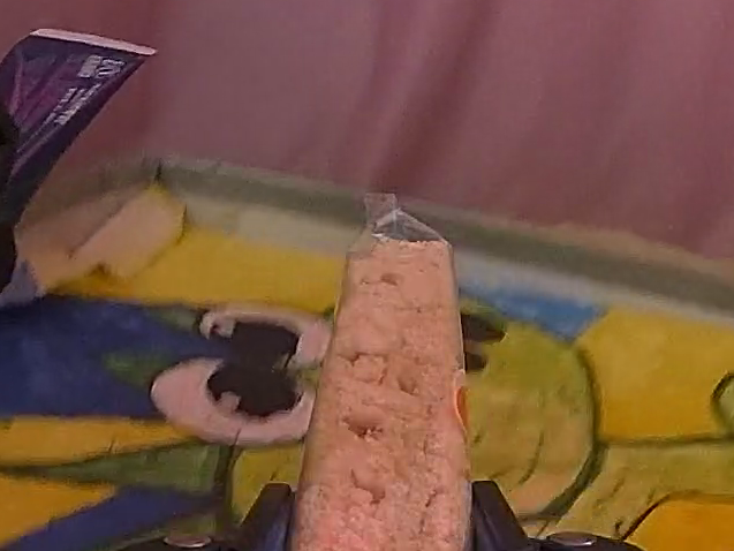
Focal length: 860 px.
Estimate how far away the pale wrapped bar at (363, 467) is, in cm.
12.7
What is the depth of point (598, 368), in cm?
28.4
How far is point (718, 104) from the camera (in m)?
0.410
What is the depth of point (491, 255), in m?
0.327
